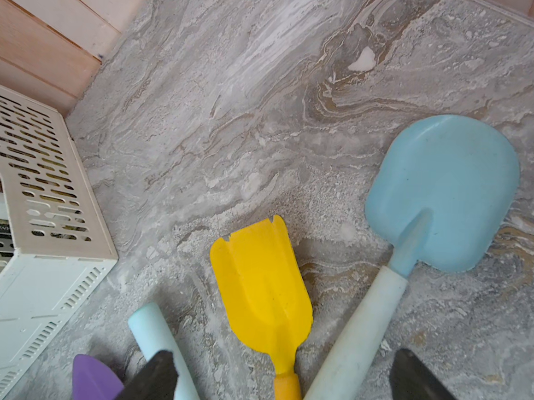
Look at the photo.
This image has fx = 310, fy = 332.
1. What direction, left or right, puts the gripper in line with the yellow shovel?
left
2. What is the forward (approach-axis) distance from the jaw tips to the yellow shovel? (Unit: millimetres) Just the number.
118
